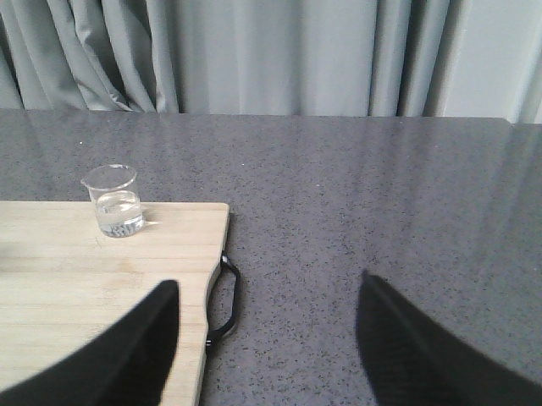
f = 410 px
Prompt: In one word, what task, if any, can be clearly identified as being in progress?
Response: Unclear

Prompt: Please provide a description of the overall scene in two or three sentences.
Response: A dark, speckled surface holds a pale wooden board on the left, with a black handle along the board's right edge and a small clear glass or cup standing near its far edge. Light grey curtains hang in the background. Two dark, blurred shapes, apparently the gripper's fingers, intrude at the bottom of the view.

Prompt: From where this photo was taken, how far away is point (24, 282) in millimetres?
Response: roughly 374 millimetres

